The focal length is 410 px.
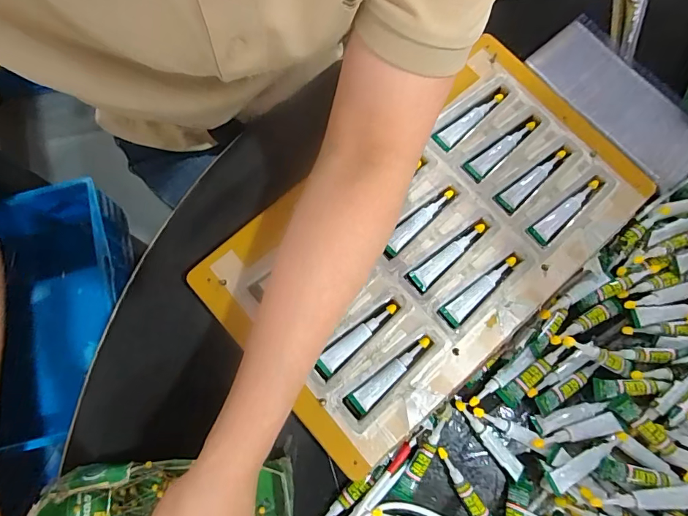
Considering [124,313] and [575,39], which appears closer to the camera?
[124,313]

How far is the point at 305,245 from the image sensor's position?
261 millimetres

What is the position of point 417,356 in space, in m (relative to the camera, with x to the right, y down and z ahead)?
(0.063, 0.085, 0.355)

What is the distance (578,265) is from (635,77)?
21.9 cm

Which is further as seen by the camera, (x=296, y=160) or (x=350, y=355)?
(x=296, y=160)

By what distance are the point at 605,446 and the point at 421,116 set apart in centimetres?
32.6

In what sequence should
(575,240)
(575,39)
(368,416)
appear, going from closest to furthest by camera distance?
(368,416)
(575,240)
(575,39)

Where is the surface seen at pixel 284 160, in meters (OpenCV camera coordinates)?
(-0.061, -0.100, 0.415)

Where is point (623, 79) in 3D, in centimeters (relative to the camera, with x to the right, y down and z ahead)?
(28.8, -18.5, 43.2)

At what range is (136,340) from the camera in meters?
0.392

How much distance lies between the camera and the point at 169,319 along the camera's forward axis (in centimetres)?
39.7

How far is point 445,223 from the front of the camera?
0.379 meters

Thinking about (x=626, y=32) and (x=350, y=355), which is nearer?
(x=350, y=355)

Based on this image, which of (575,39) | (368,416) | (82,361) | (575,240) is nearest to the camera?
(368,416)

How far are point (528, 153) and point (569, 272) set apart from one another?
0.118 m

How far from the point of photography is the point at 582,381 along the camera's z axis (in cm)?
38.0

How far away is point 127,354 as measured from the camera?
1.276 ft

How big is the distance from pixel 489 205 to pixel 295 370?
0.245 meters

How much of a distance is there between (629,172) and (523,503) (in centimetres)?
31.7

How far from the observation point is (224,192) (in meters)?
0.421

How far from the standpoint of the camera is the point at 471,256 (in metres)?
0.373

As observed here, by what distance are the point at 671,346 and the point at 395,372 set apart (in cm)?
26.3

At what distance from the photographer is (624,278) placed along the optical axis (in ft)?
1.316
